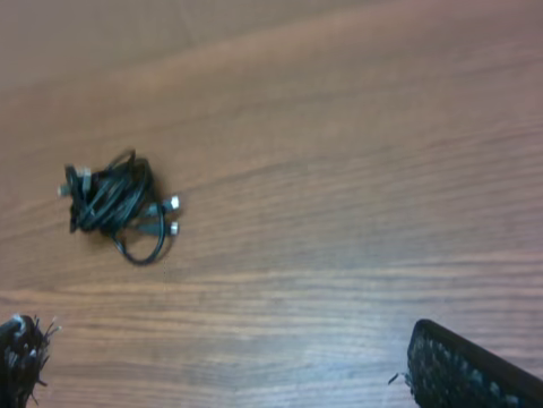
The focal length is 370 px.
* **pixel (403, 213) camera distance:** 32.3 centimetres.
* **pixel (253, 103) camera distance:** 44.2 centimetres.
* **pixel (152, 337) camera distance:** 30.4 centimetres.
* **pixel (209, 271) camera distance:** 32.8 centimetres.
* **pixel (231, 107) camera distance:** 44.6 centimetres.
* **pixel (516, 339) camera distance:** 25.8 centimetres.
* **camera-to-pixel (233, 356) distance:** 28.4 centimetres.
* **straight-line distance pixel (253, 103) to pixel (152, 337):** 28.3 centimetres.
